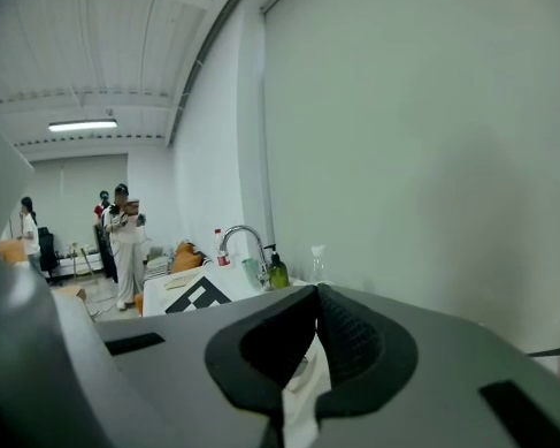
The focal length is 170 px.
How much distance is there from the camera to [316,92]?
2.036 ft

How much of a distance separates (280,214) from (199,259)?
1256 mm

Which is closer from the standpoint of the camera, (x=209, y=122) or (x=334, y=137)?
(x=334, y=137)

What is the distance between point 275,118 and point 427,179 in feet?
2.67

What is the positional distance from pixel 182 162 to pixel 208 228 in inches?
65.39

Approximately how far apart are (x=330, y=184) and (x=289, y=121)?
0.41 metres

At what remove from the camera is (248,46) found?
82.2 centimetres

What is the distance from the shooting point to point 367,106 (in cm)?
46.8

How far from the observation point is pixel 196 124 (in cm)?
168.0

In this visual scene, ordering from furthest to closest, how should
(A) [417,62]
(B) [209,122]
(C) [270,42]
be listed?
(B) [209,122]
(C) [270,42]
(A) [417,62]

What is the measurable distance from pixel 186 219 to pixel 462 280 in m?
3.09

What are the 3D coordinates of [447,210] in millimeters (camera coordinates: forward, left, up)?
(351, -467, 24)

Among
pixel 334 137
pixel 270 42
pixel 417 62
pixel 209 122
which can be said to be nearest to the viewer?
pixel 417 62

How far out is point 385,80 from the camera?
0.39 m

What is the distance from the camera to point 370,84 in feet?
1.43

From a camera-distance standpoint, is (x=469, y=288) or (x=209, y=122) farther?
(x=209, y=122)

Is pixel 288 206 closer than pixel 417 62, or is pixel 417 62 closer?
pixel 417 62

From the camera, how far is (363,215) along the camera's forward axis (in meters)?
0.57

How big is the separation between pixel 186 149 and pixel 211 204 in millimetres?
1322

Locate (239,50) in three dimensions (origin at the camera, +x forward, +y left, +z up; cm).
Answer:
(79.9, 31.7, 107.1)

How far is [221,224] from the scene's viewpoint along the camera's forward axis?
1.27 metres

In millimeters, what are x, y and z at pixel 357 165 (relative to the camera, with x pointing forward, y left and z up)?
(552, -271, 207)

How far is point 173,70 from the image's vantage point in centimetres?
172.6
